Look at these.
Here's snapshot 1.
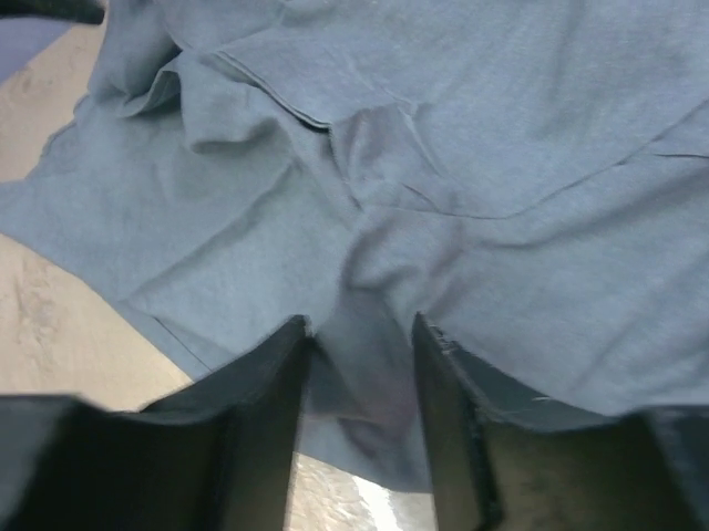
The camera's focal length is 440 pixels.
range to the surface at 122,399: 25.1 centimetres
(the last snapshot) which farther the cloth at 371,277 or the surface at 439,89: the surface at 439,89
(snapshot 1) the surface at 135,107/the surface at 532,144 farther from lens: the surface at 135,107
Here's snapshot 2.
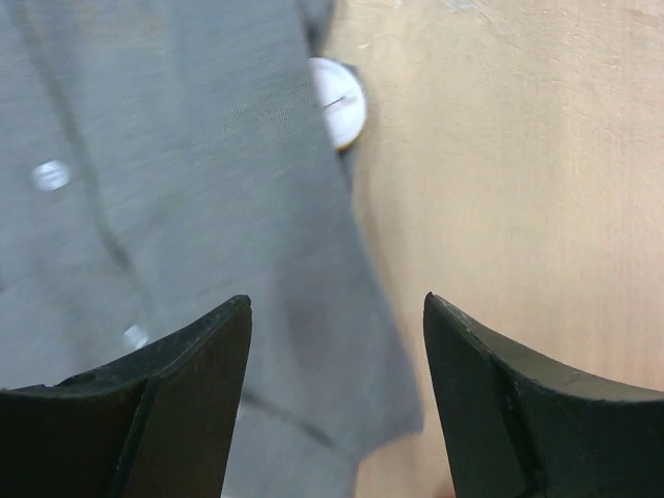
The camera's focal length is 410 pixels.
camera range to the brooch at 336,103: 21.6 centimetres
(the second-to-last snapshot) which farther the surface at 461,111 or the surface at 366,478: the surface at 461,111
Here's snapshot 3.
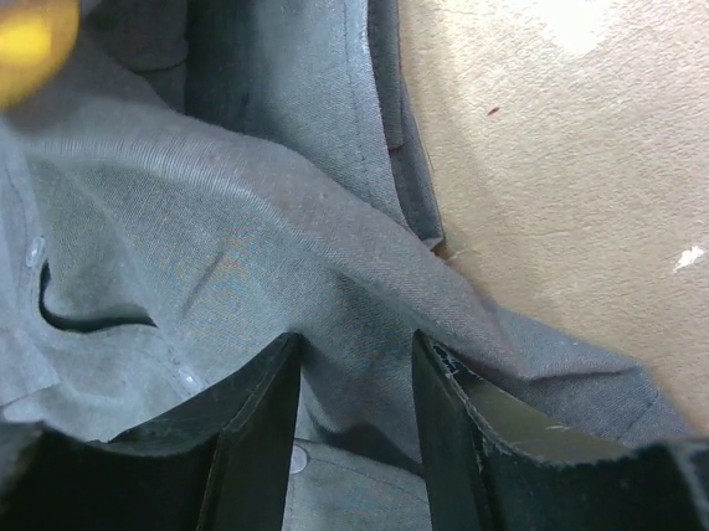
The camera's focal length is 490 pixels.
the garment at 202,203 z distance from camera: 13.4 centimetres
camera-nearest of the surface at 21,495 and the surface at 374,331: the surface at 21,495
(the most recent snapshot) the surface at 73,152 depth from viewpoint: 12.5 centimetres
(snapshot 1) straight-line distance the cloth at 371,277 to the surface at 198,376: 13.5 centimetres
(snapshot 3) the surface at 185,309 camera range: 15.9 centimetres
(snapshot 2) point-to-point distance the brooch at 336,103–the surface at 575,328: 19.9 centimetres
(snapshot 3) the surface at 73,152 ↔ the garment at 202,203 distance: 3.3 centimetres
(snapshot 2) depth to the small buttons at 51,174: 19.1 centimetres
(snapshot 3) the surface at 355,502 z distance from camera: 15.5 centimetres
